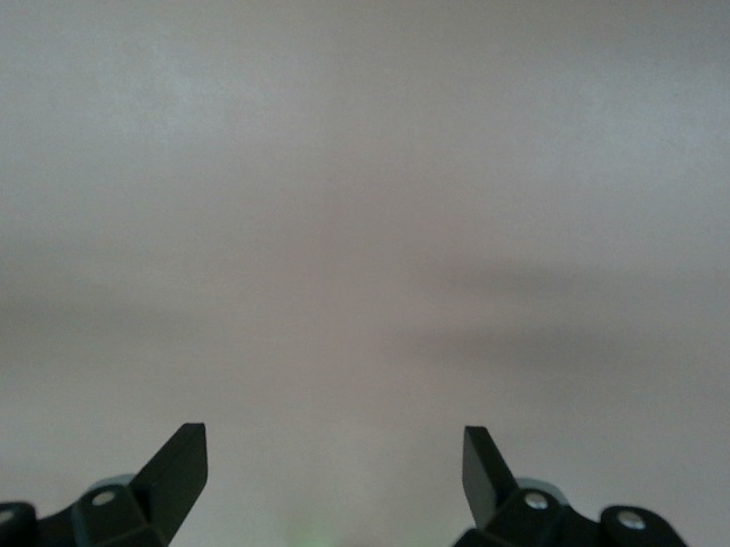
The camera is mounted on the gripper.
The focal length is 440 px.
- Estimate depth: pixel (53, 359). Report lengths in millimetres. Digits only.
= 561
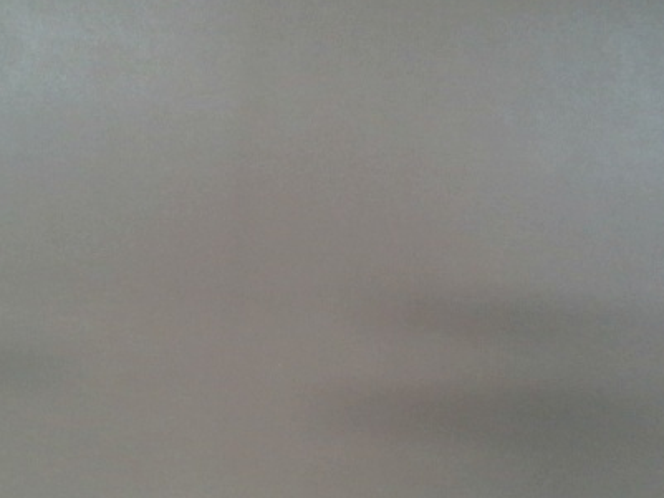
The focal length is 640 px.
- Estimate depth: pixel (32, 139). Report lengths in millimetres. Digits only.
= 503
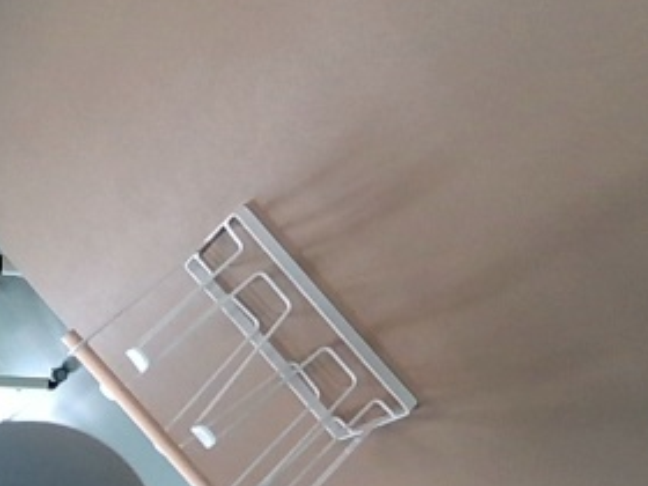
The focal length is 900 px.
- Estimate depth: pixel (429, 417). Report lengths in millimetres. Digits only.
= 770
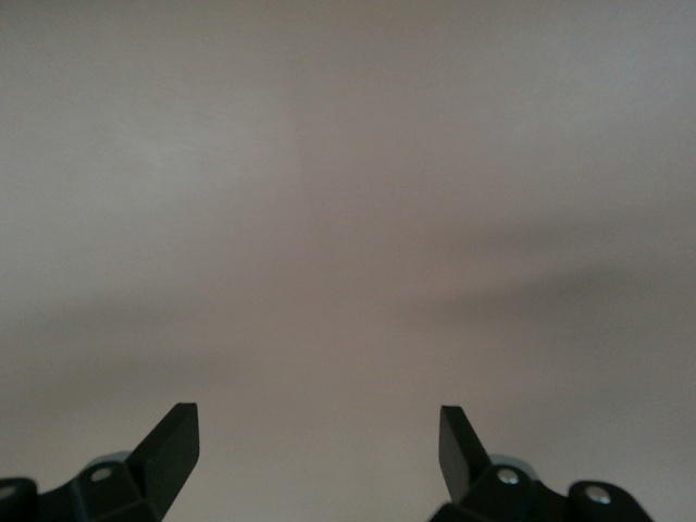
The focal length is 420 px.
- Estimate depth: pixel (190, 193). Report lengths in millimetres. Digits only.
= 485
